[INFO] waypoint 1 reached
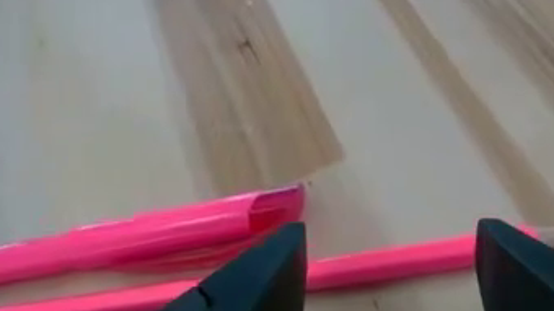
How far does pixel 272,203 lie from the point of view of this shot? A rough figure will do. approximately 5 in
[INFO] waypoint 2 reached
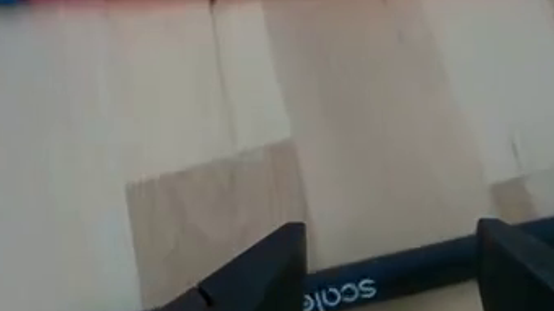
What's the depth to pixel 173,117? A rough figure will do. approximately 6 in
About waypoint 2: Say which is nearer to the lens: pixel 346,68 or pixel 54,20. pixel 346,68
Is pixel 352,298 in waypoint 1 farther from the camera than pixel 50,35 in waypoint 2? no
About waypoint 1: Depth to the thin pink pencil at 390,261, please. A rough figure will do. approximately 5 in
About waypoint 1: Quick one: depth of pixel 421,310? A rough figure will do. approximately 5 in
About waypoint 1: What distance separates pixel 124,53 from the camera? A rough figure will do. approximately 8 in
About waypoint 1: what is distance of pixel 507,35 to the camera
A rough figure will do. approximately 6 in
